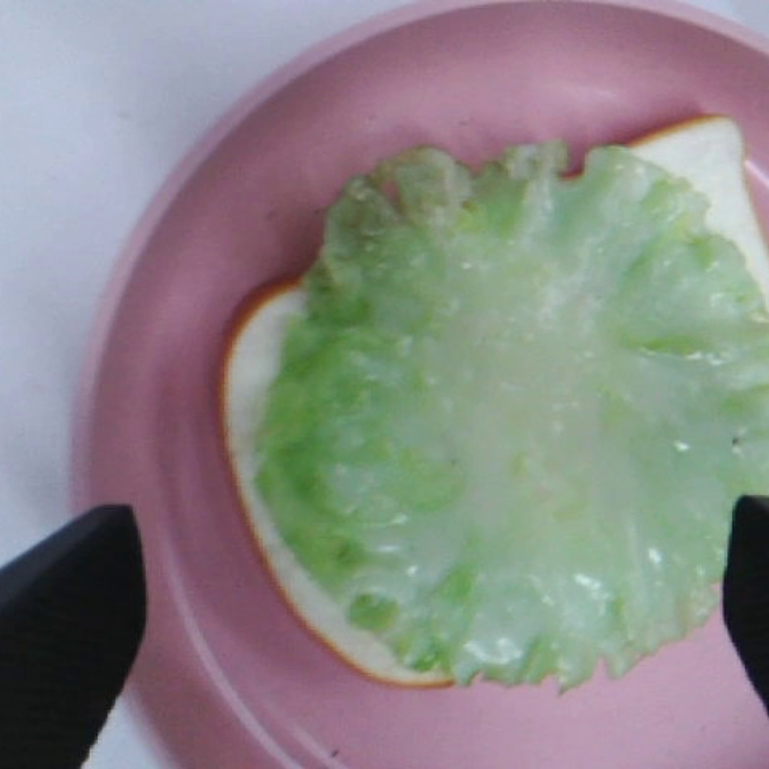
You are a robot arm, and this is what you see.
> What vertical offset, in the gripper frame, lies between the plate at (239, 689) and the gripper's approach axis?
Down 56 mm
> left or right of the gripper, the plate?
Left
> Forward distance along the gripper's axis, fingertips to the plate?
About 33 mm
